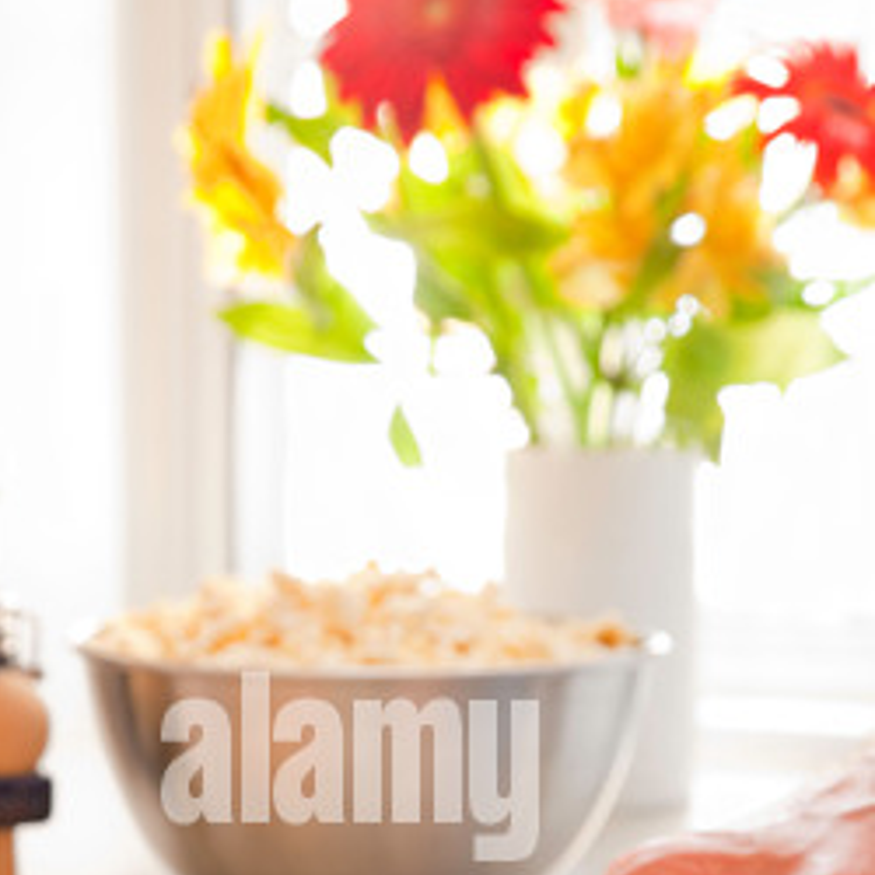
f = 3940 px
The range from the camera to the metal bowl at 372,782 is 1.85 meters.
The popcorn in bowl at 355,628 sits 1.91 meters from the camera.
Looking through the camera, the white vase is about 2.18 meters away.
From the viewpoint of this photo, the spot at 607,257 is 2.07 meters away.
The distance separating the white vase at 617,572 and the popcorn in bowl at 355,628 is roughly 0.31 meters.
